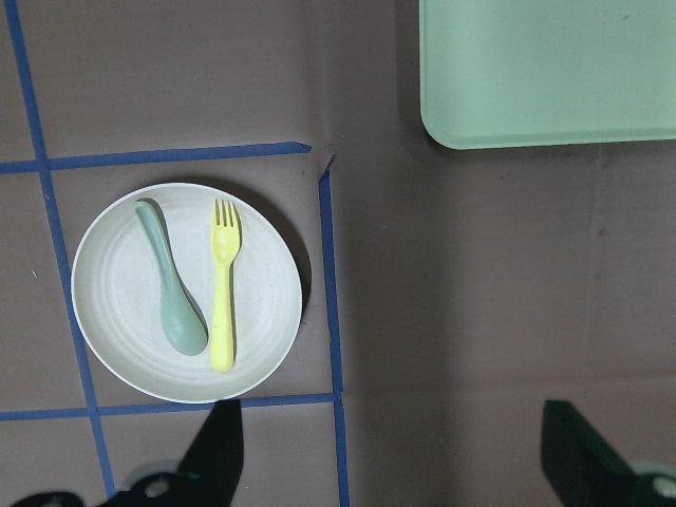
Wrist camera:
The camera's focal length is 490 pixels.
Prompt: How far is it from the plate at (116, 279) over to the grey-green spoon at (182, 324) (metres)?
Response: They're about 0.072 m apart.

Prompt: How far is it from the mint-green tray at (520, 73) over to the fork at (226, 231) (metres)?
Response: They're about 0.282 m apart.

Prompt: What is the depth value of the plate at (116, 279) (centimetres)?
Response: Somewhere near 44.7 cm.

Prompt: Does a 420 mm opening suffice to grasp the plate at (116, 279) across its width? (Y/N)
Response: Y.

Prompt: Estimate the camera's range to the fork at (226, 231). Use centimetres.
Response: It's roughly 42.9 cm from the lens.

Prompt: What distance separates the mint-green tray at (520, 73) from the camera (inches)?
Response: It's 16.2 in away.

